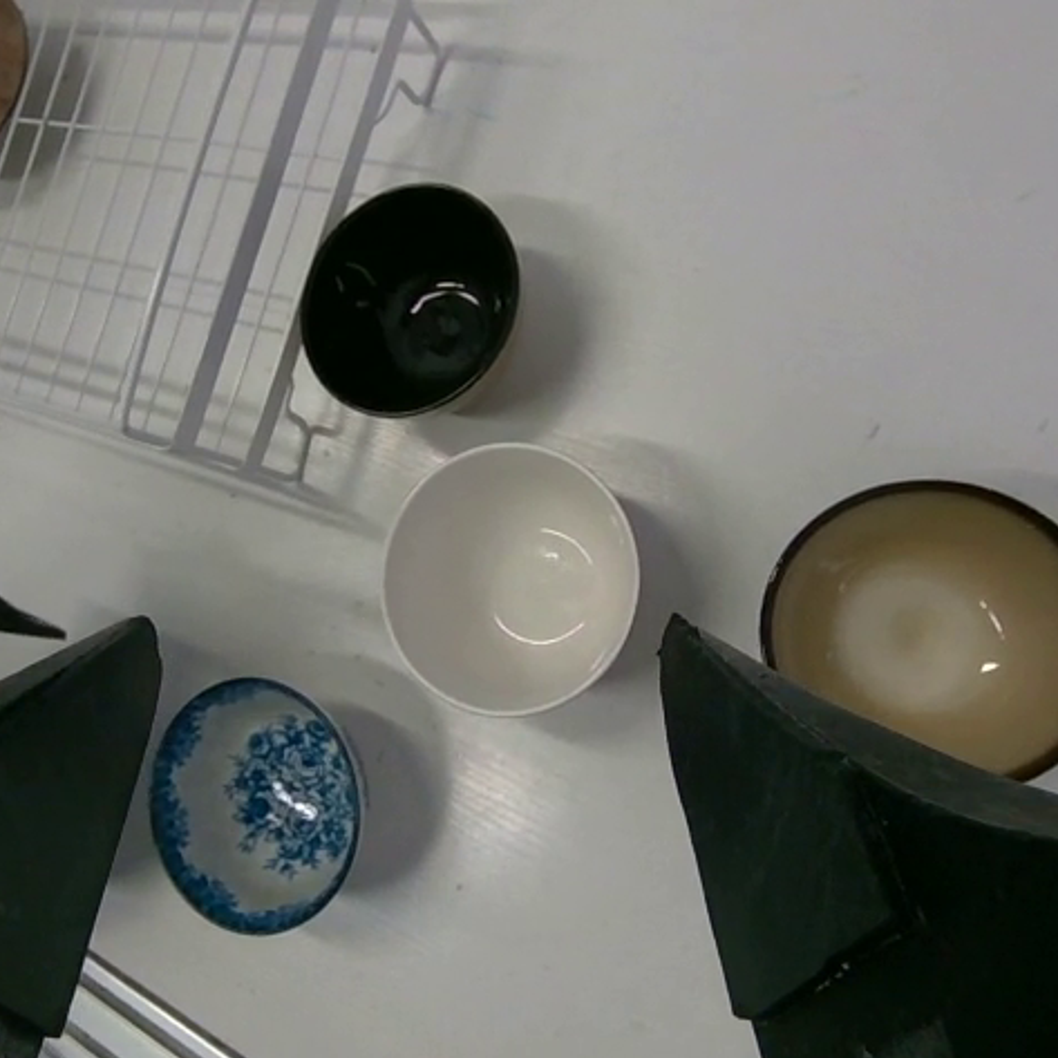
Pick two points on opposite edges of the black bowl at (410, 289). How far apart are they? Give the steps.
Actual size ≈ 10.9 cm
Edge pixels: (409, 186), (409, 414)
Size in the image = 414 - 186 = 228 px
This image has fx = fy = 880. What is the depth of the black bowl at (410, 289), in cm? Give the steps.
Distance = focal length * actual size / size in the image = 880 * 10.9 / 228 = 42.1 cm
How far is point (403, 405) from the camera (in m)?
0.425
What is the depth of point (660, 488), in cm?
41.3
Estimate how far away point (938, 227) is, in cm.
37.8
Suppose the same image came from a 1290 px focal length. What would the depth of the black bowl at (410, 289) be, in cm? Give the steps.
Distance = focal length * actual size / size in the image = 1290 * 10.9 / 228 = 61.7 cm
